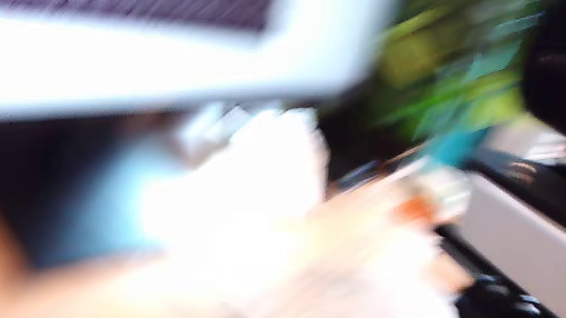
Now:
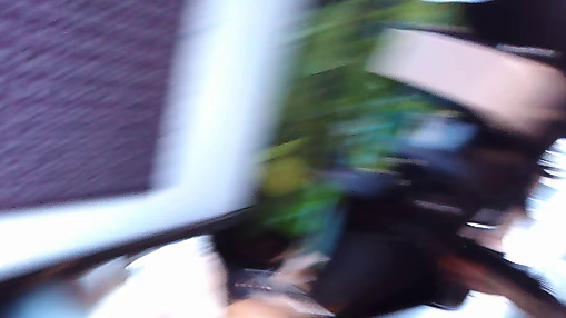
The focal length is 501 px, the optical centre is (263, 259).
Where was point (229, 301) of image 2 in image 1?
[328, 189]
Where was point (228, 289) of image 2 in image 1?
[328, 174]
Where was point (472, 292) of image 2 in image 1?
out of view
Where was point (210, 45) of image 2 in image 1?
out of view
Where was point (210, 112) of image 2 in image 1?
out of view
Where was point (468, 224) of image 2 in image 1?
out of view
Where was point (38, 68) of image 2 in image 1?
out of view
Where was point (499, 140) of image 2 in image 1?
out of view
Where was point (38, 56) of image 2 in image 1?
out of view
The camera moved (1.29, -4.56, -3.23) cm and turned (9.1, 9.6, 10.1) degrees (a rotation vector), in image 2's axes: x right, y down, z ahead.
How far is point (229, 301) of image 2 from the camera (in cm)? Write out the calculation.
In image 1: (328, 189)
Lens distortion: small
With the camera's turn undone = (328, 189) rotated by (-9.1, -9.6, -10.1) degrees = (238, 266)
Shift in y = 266 - 301 = -35 px
Pixels from centre = 266 - 259 = 7 px
Depth = (focal length · move down - pixels from centre · move ahead) / shift = (501 · (-4.56) - 7 · (-3.23)) / (-35) = (-2284.56 - (-22.61)) / (-35) = -2261.95 / (-35) = 64.6 cm
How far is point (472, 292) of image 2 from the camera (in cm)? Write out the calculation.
In image 1: out of view, so can't triangulate
Depth ≈ 24.8 cm
